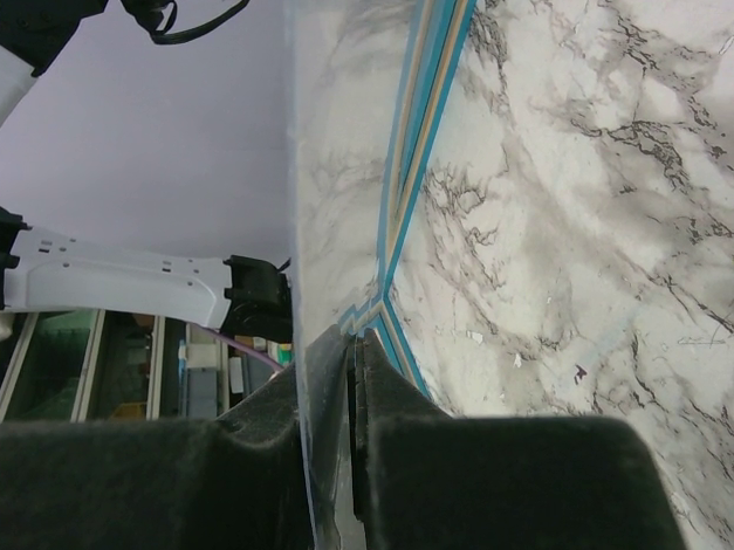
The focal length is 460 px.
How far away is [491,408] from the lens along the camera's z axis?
282 millimetres

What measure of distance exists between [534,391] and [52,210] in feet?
2.458

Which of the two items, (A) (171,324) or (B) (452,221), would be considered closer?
(B) (452,221)

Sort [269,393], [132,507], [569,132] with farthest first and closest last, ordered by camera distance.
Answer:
[569,132] > [269,393] > [132,507]

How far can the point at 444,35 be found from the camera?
1.008 feet

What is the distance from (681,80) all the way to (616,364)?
0.370 ft

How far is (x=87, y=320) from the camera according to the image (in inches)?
103.21

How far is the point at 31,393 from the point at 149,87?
7.596 feet

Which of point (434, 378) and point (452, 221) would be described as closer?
point (452, 221)

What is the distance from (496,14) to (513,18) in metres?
0.018

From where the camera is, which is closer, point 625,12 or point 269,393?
point 269,393

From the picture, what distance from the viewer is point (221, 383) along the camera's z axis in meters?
2.412

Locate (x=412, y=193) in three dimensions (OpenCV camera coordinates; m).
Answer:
(0.037, -0.066, 0.376)

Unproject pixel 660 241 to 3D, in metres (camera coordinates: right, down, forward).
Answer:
(0.112, -0.013, 0.172)

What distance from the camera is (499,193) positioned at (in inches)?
10.64

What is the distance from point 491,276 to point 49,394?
268.1 cm

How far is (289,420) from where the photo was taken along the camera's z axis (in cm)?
7.5

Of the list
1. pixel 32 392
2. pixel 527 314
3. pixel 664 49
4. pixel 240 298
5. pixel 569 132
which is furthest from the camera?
pixel 32 392

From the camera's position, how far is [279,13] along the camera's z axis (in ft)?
1.919

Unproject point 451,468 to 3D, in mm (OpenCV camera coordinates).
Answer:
(6, 14, 33)

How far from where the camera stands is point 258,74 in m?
0.634

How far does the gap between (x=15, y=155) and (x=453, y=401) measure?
0.672 meters

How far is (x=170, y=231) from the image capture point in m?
0.784
